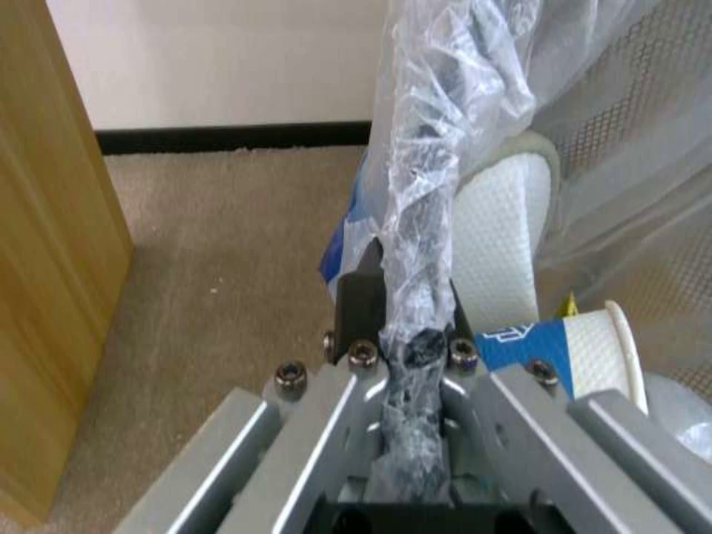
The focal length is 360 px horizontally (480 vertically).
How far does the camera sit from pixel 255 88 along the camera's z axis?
0.817 m

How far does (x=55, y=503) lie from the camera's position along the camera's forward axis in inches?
17.36

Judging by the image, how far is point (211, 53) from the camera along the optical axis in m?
0.763

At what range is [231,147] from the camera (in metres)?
0.885

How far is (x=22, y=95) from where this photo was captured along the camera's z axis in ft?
1.367

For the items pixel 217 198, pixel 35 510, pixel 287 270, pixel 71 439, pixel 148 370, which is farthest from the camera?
pixel 217 198

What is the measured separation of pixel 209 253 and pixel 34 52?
0.328m

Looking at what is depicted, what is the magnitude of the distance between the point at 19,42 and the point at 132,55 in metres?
0.361

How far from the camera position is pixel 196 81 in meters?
0.791

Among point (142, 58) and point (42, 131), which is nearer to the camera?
point (42, 131)

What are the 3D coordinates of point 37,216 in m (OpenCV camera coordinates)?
(-0.387, -0.045, 0.433)

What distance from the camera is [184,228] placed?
2.392 ft

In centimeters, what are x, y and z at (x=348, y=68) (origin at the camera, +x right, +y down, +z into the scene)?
(-2.0, -33.4, 81.8)

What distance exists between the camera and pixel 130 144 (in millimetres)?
848

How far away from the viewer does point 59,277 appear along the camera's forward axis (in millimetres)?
468

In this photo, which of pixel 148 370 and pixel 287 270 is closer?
pixel 148 370

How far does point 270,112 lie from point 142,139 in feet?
0.996

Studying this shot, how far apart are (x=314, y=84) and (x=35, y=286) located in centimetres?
59.4

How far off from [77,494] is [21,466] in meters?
0.074

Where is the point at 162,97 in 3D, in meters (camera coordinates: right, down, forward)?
(-0.432, -0.281, 0.801)

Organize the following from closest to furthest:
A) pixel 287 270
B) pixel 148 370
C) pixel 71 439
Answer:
pixel 71 439 → pixel 148 370 → pixel 287 270

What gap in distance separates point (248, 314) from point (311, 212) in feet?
0.753

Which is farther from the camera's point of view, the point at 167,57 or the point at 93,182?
the point at 167,57
